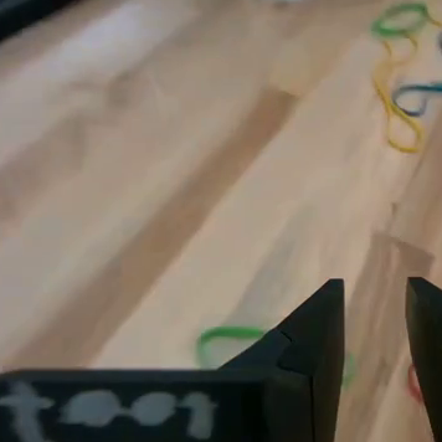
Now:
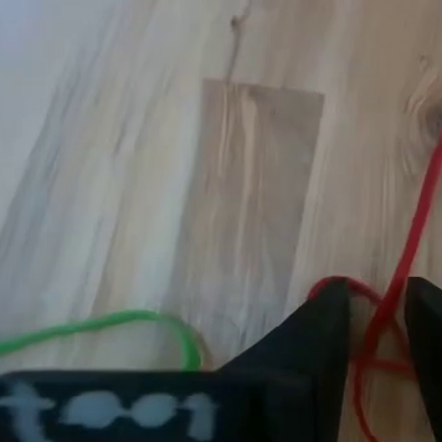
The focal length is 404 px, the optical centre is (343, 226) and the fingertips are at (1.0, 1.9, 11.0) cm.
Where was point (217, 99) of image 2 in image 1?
[379, 243]
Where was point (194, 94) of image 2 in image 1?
[367, 237]
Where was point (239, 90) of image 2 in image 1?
[391, 240]
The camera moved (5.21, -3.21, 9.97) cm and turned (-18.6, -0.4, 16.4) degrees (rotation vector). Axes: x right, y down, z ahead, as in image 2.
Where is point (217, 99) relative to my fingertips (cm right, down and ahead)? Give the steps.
Match in image 1: (379, 243)
Lens distortion: small
Corrected for the turn = (379, 243) rotated by (18.6, 0.4, -16.4) degrees = (368, 98)
Disparity in x = 368 − 217 = 151 px
Pixels from centre = 368 − 343 = 25 px
Depth = (focal length × move right − pixels from centre × move ahead) / disparity = (404 × 5.21 − 25 × 9.97) / 151 = (2104.84 − 249.25) / 151 = 1855.59 / 151 = 12.3 cm
Right of the camera = (x − centre x) × depth / focal length = (217 − 343) × 12.3 / 404 = -3.8 cm
Down from the camera = (y − centre y) × depth / focal length = (99 − 226) × 12.3 / 404 = -3.9 cm
From the fingertips = (right, down, depth) − fingertips = (-3.8, -3.9, 12.3) − (1.0, 1.9, 11.0) = (-4.8, -5.8, 1.3) cm
Between the fingers? no
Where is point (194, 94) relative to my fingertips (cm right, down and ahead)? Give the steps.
Match in image 1: (367, 237)
Lens distortion: small
Corrected for the turn = (367, 237) rotated by (18.6, 0.4, -16.4) degrees = (354, 96)
Disparity in x = 354 − 194 = 160 px
Pixels from centre = 354 − 343 = 11 px
Depth = (focal length × move right − pixels from centre × move ahead) / disparity = (404 × 5.21 − 11 × 9.97) / 160 = (2104.84 − 109.67) / 160 = 1995.17 / 160 = 12.5 cm
Right of the camera = (x − centre x) × depth / focal length = (194 − 343) × 12.5 / 404 = -4.6 cm
Down from the camera = (y − centre y) × depth / focal length = (94 − 226) × 12.5 / 404 = -4.1 cm
From the fingertips = (right, down, depth) − fingertips = (-4.6, -4.1, 12.5) − (1.0, 1.9, 11.0) = (-5.6, -6.0, 1.5) cm
Between the fingers? no
